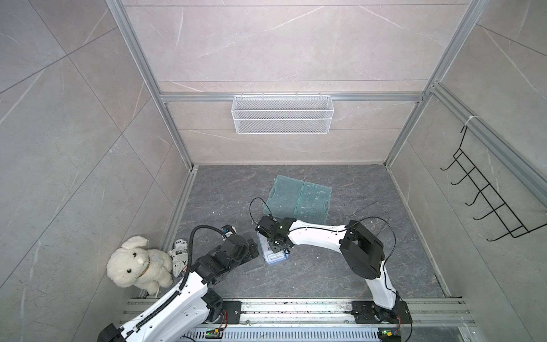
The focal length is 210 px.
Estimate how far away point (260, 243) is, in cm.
90.9
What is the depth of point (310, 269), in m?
0.853
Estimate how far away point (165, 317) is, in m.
0.459
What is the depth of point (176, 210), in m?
1.093
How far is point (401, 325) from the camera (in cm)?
72.6
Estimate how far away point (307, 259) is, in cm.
87.8
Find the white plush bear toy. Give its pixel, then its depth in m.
(153, 270), 0.762 m
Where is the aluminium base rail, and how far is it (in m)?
(254, 312), 0.765 m
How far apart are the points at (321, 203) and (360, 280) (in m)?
0.382
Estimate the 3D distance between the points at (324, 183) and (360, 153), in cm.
29.2
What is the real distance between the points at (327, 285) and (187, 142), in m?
0.993
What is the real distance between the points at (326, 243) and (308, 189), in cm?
56.9
